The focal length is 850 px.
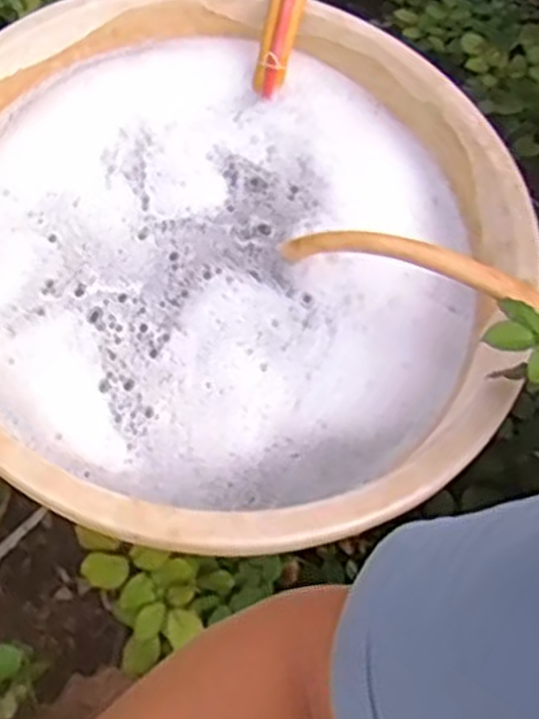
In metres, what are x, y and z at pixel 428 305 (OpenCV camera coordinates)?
(0.194, -0.072, 1.093)

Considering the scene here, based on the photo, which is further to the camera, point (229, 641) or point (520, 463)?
point (520, 463)

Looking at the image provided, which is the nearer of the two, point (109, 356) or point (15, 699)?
point (109, 356)

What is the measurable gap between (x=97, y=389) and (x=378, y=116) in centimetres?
56.2

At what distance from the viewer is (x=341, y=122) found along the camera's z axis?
3.860ft

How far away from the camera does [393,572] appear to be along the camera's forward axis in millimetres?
330

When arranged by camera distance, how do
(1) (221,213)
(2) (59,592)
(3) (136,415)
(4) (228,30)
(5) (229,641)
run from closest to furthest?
(5) (229,641), (3) (136,415), (1) (221,213), (4) (228,30), (2) (59,592)

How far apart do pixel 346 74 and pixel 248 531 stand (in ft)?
2.252

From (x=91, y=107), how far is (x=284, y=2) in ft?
1.063

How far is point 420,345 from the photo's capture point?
42.22 inches

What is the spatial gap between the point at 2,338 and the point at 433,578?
762mm

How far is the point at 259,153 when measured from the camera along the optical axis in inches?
45.01

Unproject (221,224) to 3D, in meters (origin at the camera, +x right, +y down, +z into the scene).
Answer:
(-0.061, -0.174, 1.088)

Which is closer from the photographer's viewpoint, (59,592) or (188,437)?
(188,437)

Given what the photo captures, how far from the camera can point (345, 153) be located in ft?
3.814

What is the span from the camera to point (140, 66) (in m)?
1.160

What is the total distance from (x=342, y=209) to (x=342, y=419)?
29.2cm

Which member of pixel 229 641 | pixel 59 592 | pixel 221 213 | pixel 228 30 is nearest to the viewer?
pixel 229 641

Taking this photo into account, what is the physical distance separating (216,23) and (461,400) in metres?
0.652

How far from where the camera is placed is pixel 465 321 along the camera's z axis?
1.100 meters

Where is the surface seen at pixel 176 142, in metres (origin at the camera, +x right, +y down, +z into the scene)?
(-0.125, -0.293, 1.120)

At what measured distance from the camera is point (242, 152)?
3.743ft

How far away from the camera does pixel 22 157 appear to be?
42.22 inches
